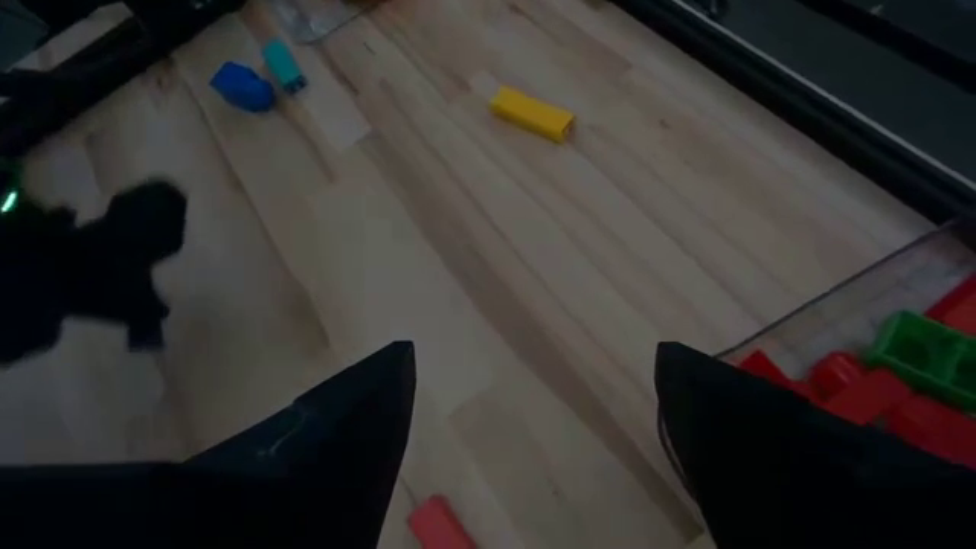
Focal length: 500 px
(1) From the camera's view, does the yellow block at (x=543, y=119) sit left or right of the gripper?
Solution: Right.
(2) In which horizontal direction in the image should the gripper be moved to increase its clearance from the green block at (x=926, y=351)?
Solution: Left.
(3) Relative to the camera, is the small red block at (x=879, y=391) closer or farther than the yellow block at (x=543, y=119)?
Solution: Closer.
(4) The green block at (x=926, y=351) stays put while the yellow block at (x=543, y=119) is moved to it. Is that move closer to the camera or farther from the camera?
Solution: Closer.
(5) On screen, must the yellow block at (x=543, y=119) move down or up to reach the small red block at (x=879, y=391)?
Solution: Down.
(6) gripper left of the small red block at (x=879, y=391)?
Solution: Yep.
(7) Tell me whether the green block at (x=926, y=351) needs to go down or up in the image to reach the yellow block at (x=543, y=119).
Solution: Up.
